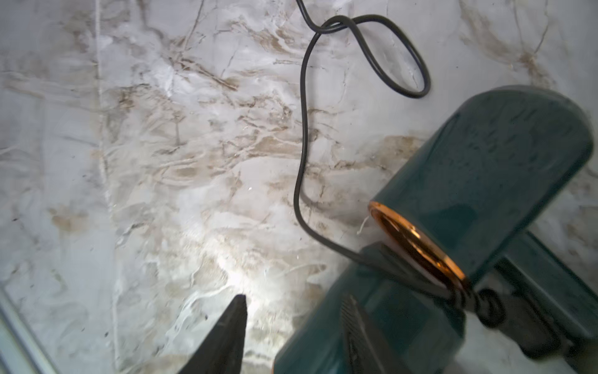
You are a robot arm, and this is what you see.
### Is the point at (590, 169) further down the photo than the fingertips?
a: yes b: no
b

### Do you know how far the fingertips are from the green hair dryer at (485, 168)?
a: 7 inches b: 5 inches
b

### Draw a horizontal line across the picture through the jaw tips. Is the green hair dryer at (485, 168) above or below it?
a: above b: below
a

